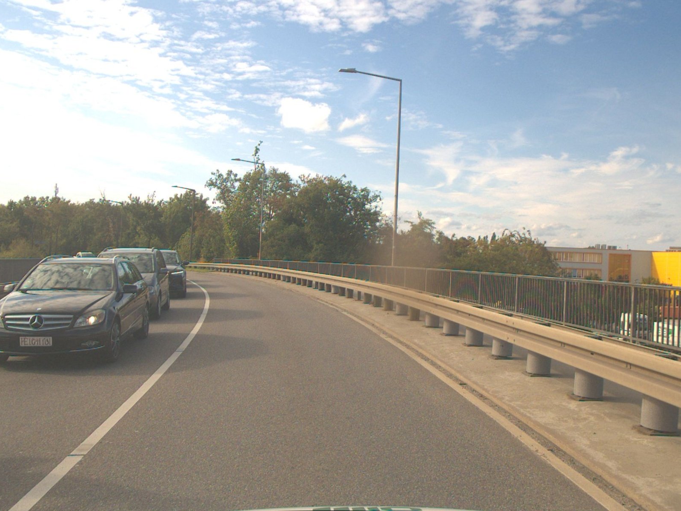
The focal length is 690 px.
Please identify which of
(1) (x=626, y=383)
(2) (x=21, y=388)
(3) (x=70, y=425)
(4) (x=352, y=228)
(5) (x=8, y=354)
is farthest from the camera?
(4) (x=352, y=228)

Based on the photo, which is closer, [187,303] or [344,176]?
[187,303]

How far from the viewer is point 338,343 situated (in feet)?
38.8

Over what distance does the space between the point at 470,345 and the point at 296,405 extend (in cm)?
457

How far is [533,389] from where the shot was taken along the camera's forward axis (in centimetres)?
746

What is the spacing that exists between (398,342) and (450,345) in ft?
3.97

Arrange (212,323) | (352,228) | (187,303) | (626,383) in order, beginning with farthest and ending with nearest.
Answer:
(352,228), (187,303), (212,323), (626,383)

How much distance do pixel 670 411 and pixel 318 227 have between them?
2015 inches

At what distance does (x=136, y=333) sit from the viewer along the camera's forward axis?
1191cm

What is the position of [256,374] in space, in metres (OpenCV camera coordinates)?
(-1.08, 1.45, 8.77)

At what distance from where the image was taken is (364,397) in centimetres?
742

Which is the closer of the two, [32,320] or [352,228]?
[32,320]

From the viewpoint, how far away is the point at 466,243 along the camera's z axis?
2617 inches

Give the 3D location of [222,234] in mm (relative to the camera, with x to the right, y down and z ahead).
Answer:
(-12154, -2081, 70920)

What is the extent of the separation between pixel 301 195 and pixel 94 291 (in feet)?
155

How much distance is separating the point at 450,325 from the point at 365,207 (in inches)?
1863

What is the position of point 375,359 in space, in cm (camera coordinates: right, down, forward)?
(52, 146, 1016)

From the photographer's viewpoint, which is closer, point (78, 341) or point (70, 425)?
point (70, 425)

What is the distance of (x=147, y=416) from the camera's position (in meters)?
6.44

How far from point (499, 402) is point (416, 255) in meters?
58.9

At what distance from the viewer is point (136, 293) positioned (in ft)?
35.3

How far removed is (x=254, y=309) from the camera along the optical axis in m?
18.9

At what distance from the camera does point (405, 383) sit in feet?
26.7
